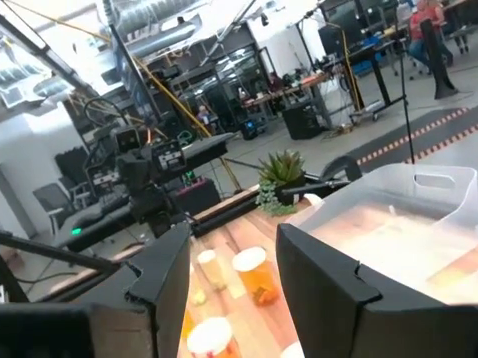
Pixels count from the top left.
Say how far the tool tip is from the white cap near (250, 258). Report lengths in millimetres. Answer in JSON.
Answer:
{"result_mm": 331}
